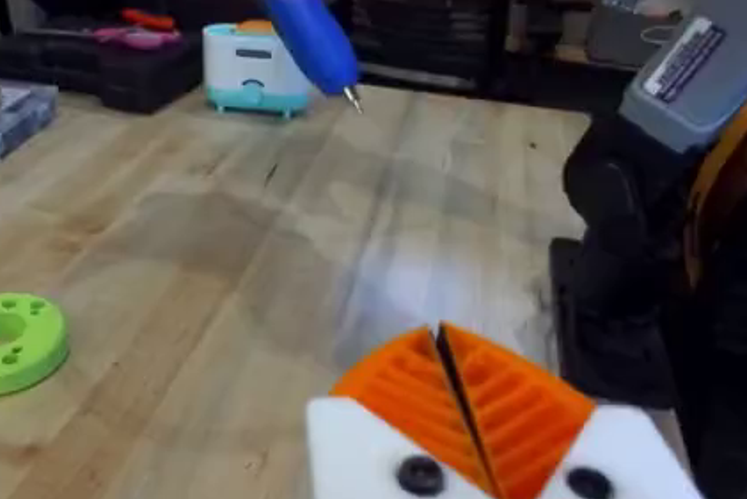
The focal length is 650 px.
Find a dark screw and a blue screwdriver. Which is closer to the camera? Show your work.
Dark screw: pixel (430, 482), depth: about 11.3 cm
Blue screwdriver: pixel (307, 27), depth: about 48.7 cm
Compare the depths: 11.3 < 48.7
Answer: dark screw
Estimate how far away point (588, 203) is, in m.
0.405
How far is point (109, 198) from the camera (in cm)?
61.6
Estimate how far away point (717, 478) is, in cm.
129.4
